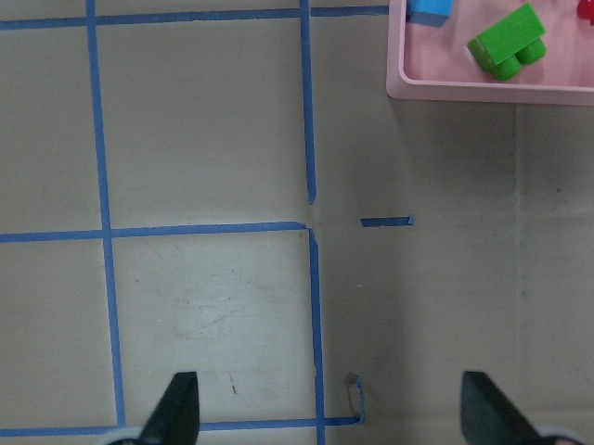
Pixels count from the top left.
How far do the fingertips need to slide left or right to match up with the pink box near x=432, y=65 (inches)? 5 in to the right
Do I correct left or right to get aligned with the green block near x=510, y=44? right
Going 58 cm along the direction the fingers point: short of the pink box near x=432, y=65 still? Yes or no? no
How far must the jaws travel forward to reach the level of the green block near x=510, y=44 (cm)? approximately 31 cm
